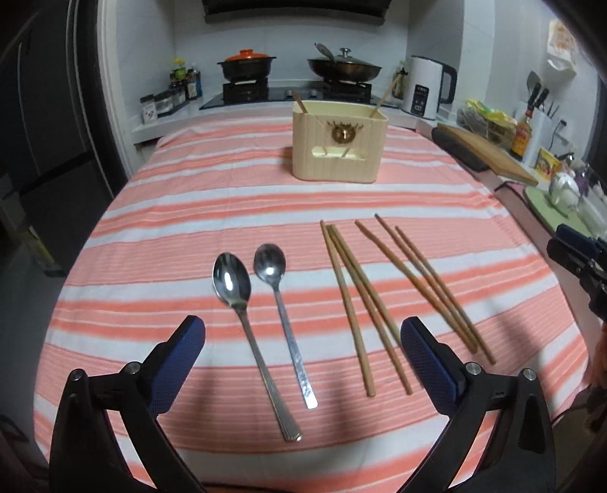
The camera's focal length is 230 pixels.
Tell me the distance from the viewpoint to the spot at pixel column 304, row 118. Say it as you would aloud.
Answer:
Three hundred twenty-five millimetres
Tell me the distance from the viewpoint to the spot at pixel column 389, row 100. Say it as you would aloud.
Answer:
Eight hundred fifty-nine millimetres
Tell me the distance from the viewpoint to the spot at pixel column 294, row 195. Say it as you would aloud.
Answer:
Three hundred seventy-one millimetres
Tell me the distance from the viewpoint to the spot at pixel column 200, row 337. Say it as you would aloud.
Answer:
One hundred two millimetres
